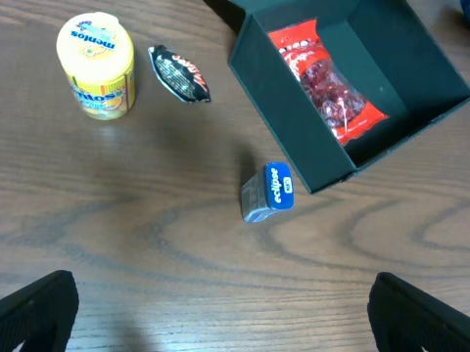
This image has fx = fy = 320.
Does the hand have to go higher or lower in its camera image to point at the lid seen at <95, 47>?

up

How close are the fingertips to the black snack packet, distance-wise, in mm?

281

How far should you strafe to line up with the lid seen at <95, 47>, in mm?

94 left

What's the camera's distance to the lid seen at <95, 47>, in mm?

238

